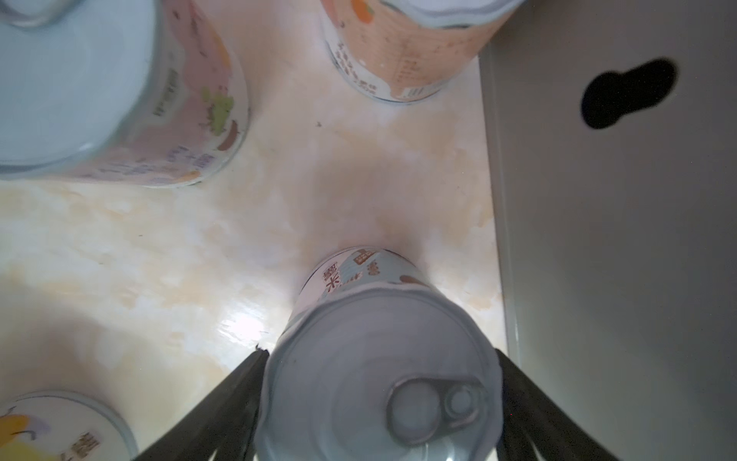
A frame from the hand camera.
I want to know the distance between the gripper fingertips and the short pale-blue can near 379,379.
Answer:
3.2 centimeters
